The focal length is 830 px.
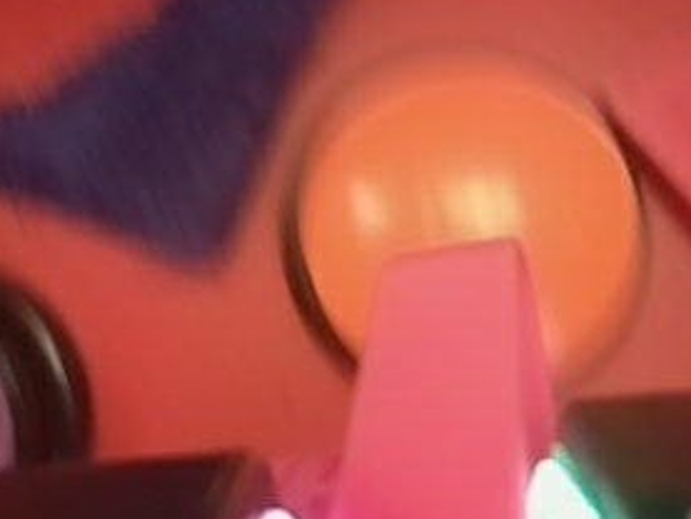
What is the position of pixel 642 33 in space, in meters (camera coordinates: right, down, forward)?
(0.075, -0.057, 0.201)

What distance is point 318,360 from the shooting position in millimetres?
210

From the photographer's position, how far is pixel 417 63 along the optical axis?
0.206 m

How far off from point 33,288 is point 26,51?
63mm

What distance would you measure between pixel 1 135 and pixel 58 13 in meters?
0.038

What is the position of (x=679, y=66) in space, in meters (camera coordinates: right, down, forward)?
(0.080, -0.046, 0.190)

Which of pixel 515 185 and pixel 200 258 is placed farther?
pixel 200 258

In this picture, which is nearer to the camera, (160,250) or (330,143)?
(330,143)

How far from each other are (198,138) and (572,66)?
0.095m

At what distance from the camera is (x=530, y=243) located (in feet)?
0.558

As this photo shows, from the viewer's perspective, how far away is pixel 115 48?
0.209m

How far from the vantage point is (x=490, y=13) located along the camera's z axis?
0.205 meters

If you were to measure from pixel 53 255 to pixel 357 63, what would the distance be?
0.093 meters

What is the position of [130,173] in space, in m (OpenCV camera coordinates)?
(-0.052, -0.021, 0.204)

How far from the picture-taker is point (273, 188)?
20.9 cm

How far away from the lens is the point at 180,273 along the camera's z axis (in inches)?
8.45

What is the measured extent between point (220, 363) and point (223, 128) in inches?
2.33

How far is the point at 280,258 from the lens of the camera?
0.692ft

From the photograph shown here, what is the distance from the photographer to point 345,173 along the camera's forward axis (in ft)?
0.570

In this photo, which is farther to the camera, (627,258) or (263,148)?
(263,148)
